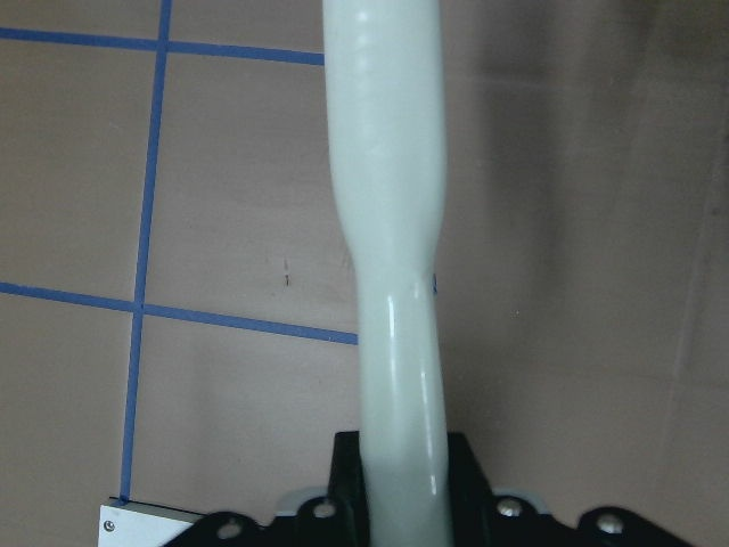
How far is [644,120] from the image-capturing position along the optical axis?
1.408ft

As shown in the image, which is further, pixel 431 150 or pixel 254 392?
pixel 254 392

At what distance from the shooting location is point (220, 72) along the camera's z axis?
1.537ft

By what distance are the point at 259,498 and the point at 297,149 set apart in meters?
0.325

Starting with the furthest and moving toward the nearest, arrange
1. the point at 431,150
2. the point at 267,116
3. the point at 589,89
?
the point at 267,116 → the point at 589,89 → the point at 431,150

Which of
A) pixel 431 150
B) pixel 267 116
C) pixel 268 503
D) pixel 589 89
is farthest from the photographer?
pixel 268 503

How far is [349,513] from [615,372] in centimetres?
39.7

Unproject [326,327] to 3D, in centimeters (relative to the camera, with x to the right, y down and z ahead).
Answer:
(-3.7, 4.7, 47.5)

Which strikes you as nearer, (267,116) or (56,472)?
(267,116)

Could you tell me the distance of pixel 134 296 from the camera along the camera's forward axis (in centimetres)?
49.5

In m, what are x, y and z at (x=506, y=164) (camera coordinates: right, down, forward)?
(0.117, -0.093, 0.445)

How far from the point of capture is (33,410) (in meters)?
0.518

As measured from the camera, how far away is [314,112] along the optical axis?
0.461 metres

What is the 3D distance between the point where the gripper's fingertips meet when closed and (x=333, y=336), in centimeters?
31.8

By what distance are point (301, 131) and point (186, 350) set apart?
8.96 inches

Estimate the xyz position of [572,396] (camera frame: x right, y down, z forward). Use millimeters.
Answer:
(176, 103, 453)

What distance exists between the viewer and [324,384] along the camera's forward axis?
1.574 feet

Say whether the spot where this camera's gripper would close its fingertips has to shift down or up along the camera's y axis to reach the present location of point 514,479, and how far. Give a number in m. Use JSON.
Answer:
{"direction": "down", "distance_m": 0.121}

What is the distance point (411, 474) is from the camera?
136 mm

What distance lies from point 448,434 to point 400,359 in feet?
0.095

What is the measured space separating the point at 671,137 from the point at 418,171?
0.370 metres

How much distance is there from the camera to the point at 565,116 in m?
0.436

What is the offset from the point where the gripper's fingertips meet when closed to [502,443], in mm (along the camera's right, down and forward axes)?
(106, 90, 303)

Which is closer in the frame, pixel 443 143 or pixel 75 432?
pixel 443 143

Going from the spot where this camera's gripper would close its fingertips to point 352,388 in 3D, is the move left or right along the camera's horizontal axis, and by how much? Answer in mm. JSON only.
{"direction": "left", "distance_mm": 26}

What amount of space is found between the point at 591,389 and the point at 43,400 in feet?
1.682

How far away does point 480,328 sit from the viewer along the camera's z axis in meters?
0.458
